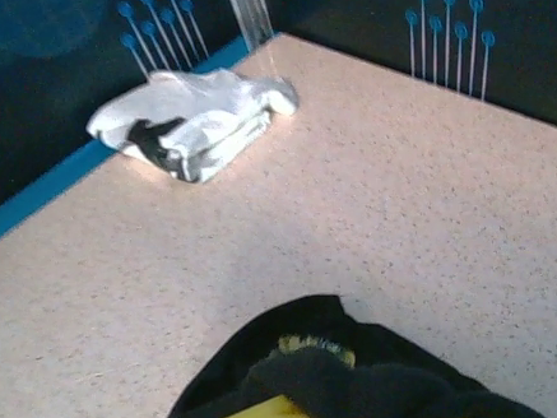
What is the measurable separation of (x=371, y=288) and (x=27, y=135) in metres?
0.527

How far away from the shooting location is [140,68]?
791 millimetres

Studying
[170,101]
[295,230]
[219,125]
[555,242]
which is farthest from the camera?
[170,101]

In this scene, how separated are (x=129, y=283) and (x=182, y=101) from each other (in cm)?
26.7

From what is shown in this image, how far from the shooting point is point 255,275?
1.743ft

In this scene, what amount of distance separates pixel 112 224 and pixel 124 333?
16.1cm

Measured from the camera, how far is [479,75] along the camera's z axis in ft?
1.971

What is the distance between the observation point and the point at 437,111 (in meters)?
0.625

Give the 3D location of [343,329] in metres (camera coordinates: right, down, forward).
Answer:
(0.060, 0.111, 0.455)

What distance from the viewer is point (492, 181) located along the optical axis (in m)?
0.531

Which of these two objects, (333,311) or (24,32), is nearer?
(333,311)

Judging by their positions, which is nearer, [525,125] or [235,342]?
[235,342]

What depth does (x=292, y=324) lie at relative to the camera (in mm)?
468

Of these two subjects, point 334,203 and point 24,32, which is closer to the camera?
point 334,203

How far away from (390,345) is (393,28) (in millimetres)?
434

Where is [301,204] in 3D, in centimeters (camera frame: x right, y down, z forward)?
(2.7, -0.5, 58.0)

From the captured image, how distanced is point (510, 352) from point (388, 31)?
0.454 metres

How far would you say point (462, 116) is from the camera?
609 millimetres

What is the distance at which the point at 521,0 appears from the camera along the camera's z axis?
1.644 ft

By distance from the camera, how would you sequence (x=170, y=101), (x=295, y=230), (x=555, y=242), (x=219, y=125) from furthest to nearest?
1. (x=170, y=101)
2. (x=219, y=125)
3. (x=295, y=230)
4. (x=555, y=242)

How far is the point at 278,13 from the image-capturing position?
83.5 centimetres

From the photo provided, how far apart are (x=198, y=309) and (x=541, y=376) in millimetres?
330

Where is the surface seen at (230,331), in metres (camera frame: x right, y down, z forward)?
(-0.047, 0.121, 0.495)
